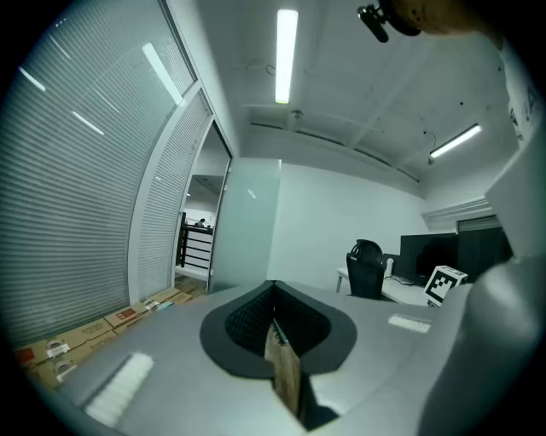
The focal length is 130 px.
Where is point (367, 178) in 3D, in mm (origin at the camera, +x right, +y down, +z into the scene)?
(2211, -938, 2563)

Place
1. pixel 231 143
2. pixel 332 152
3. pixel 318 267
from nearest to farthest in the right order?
1. pixel 231 143
2. pixel 318 267
3. pixel 332 152

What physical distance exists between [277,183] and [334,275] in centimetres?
195.9

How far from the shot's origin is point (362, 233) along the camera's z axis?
2262 mm

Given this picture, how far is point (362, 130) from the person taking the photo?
2050 mm

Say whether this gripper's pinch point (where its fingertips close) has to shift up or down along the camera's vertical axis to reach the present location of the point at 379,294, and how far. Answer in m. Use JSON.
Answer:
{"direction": "down", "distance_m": 0.434}

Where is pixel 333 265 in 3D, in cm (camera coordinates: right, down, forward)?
(111.5, 87.3, 215.8)

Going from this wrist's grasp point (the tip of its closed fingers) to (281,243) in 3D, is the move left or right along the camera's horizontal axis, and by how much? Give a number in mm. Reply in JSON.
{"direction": "right", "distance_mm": 141}

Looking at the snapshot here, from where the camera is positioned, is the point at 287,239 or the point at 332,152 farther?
the point at 332,152

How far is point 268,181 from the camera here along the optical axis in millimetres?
2088

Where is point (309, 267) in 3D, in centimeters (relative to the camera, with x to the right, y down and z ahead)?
(63.5, 88.5, 214.4)

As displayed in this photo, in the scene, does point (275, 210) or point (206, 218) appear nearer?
point (275, 210)

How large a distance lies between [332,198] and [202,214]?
3.27 metres

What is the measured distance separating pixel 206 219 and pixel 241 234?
1.91 meters

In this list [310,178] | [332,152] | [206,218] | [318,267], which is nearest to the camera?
[318,267]

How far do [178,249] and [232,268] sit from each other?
144.5 cm

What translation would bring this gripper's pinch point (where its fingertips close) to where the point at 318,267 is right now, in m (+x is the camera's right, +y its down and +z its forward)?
(0.803, 0.843, 2.036)

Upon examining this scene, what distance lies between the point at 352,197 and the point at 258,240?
2.04m

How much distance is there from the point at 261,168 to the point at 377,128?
95.06 inches

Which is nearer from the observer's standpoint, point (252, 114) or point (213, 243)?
point (213, 243)

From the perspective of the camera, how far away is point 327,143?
2659 mm

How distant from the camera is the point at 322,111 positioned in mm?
1614

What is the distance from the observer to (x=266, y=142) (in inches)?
104.10

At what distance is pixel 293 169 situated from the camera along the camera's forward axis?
7.980ft

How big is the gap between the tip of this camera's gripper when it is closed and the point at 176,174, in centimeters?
127.7

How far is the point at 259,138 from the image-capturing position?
266.5 cm

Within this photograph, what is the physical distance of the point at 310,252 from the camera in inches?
86.07
